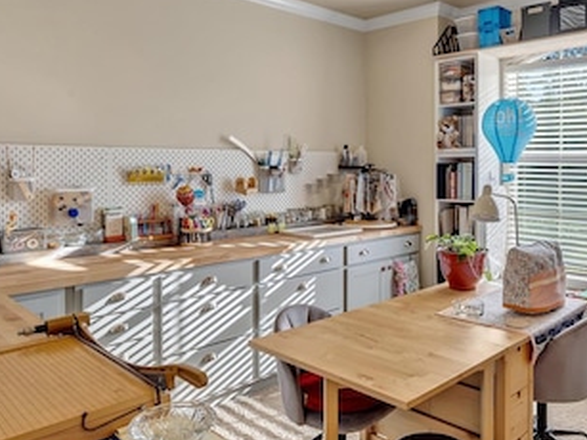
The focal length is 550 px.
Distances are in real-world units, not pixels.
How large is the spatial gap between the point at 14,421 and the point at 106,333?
1.72 m

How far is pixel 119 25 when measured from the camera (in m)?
3.35

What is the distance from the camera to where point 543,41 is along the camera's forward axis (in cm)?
343

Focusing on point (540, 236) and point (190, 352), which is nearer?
point (190, 352)

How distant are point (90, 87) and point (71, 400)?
8.09 ft

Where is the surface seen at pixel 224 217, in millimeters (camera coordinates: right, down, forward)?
(-446, -35, 3889)

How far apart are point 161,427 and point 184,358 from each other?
2008 mm

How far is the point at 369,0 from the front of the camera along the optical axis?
4027mm

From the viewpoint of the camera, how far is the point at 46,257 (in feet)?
10.3

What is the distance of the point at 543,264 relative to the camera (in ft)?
7.39

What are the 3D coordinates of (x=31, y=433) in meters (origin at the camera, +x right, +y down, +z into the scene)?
(-0.46, 0.38, 1.11)

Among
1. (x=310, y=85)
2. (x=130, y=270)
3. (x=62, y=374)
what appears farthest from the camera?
(x=310, y=85)

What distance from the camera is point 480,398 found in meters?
2.08

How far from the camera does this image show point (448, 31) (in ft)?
13.2

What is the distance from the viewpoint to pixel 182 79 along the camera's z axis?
3.65 meters

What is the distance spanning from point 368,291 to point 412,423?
5.36 feet

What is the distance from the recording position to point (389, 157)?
4.52 metres

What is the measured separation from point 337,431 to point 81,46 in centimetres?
253

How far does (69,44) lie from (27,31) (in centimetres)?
21

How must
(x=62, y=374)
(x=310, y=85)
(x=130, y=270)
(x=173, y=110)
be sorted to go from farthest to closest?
(x=310, y=85)
(x=173, y=110)
(x=130, y=270)
(x=62, y=374)

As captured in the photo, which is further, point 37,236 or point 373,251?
point 373,251

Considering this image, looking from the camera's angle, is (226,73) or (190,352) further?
(226,73)

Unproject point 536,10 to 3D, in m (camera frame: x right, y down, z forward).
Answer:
(1.67, -1.44, 3.45)
